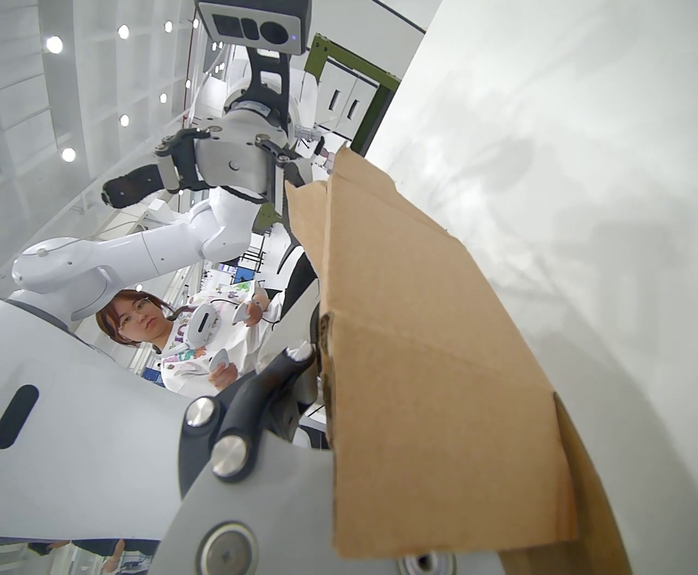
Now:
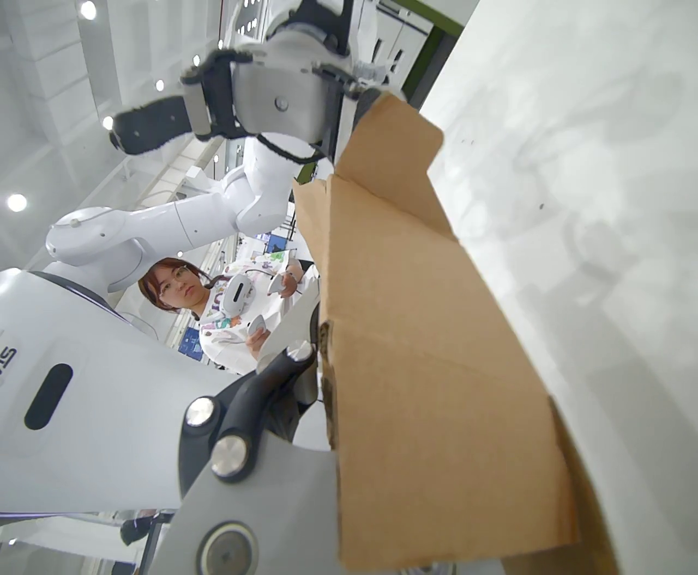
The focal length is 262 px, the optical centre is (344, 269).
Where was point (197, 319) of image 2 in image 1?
[159, 352]
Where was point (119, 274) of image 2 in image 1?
[83, 302]
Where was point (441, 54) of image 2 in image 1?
[389, 105]
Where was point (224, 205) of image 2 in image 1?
[190, 234]
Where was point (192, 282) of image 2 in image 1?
[154, 314]
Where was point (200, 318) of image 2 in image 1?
[162, 351]
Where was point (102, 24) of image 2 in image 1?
[68, 58]
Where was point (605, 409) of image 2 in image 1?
hidden
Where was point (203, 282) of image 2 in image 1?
[165, 314]
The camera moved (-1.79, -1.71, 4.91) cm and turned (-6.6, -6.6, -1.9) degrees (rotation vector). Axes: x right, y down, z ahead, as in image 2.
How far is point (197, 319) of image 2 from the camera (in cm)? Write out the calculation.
Same point in image 1: (159, 352)
Lens distortion: too large to triangulate
Depth ~ 93.3 cm
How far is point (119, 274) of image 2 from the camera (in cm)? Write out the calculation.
Same point in image 1: (83, 302)
Lens distortion: too large to triangulate
Depth ~ 42.3 cm
